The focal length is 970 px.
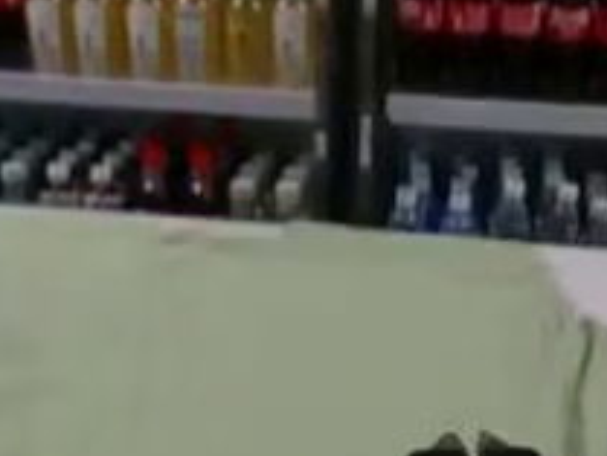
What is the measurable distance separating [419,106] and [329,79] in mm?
142

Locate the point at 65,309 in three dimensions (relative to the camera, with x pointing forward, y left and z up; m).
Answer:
(0.616, 0.142, -0.050)

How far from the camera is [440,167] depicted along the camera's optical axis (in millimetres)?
1603

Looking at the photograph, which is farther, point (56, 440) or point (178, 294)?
point (178, 294)

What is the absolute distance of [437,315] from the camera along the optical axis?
603mm

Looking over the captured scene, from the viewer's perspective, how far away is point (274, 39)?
4.712 ft

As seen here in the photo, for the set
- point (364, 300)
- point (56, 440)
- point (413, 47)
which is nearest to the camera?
point (56, 440)

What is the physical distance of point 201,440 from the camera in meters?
0.483

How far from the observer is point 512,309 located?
0.610 m

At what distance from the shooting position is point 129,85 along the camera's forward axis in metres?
1.455

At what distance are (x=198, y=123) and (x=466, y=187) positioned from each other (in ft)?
1.554

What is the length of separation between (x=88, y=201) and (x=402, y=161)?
0.505 m

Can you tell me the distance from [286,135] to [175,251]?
980 millimetres

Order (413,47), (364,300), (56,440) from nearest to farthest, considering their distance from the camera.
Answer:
(56,440) < (364,300) < (413,47)

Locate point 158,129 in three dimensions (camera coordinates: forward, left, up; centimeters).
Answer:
(168.3, 23.7, 16.5)

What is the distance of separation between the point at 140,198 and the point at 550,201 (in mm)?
627

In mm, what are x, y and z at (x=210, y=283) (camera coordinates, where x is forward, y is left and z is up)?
(645, 58, -37)

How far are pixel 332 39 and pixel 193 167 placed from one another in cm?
33.8

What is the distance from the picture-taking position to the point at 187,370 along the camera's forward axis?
1.794 feet

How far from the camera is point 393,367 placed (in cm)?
54.7

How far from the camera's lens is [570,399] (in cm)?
50.3
